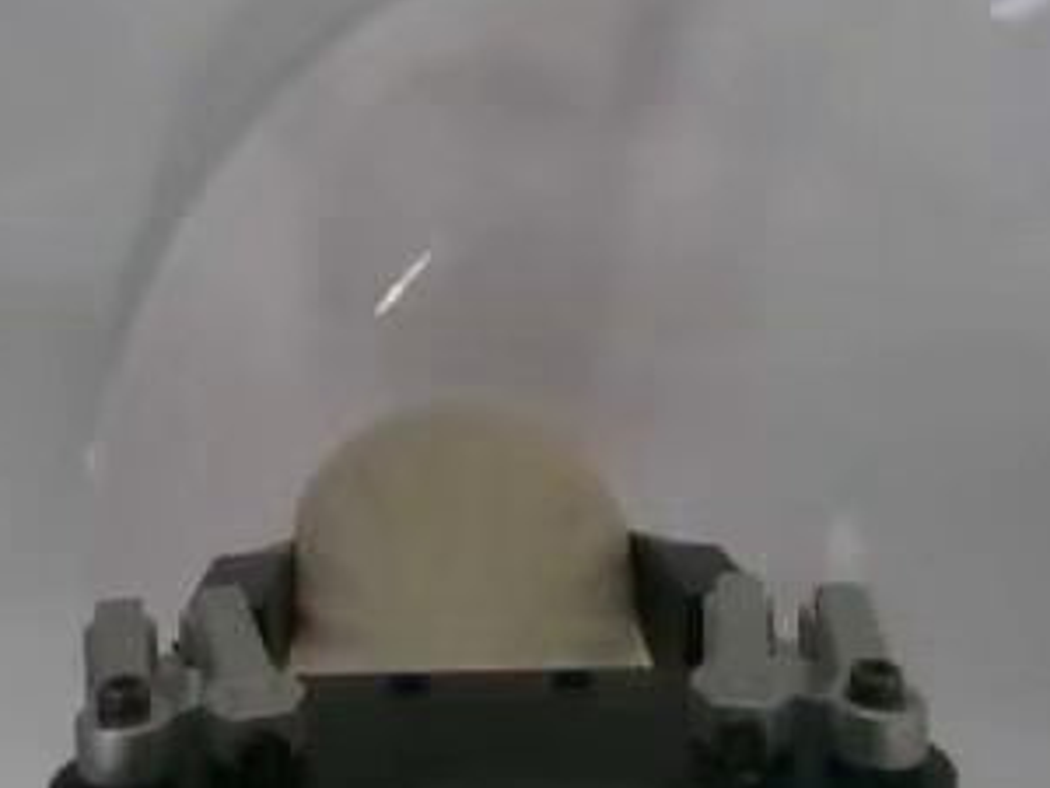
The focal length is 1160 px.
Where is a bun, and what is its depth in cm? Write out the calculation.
Location: (467, 534)
Endpoints: (293, 539), (629, 533)
Size in the image = √((629 - 293)² + (539 - 533)²) = 336 px
Physical size ≈ 6.7 cm
Depth = focal length × physical size / size in the image = 1160 × 6.7 / 336 = 23.1 cm
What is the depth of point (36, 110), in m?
0.29
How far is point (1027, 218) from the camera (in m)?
0.27
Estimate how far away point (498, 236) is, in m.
0.28
